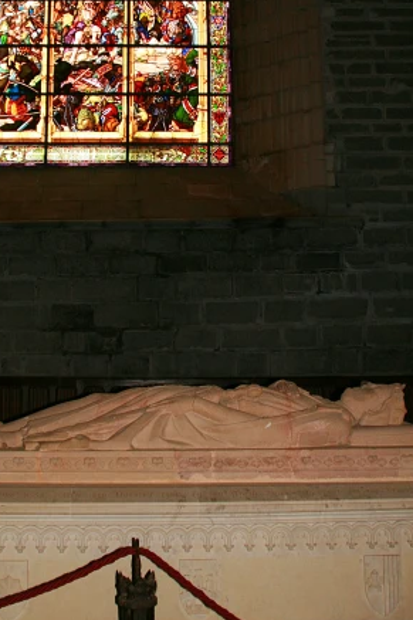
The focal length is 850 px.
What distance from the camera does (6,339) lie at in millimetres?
6285

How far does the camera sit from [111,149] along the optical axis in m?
6.88

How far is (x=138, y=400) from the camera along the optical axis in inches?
131

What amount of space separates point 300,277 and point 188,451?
336cm

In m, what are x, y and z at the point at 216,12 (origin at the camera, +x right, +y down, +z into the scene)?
(0.09, -2.54, 7.10)

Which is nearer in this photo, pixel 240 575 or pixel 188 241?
pixel 240 575

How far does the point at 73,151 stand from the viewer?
6865 mm

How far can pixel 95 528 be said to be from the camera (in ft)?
9.82

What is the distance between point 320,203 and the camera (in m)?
6.42

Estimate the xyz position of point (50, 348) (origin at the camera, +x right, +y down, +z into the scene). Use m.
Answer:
(-1.16, 0.28, 6.29)

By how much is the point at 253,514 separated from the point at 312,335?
135 inches

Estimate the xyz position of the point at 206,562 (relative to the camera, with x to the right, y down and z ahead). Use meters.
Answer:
(0.00, 0.88, 3.02)

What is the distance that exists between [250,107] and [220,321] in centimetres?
184

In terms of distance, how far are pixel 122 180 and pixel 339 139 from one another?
1.74 metres

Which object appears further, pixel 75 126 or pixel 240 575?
pixel 75 126

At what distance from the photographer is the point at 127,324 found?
6.30 metres

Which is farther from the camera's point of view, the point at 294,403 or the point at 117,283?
the point at 117,283

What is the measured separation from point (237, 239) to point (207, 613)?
3.69 meters

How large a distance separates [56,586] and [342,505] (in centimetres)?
102

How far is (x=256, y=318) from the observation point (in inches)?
250

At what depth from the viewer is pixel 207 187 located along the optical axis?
22.1 ft
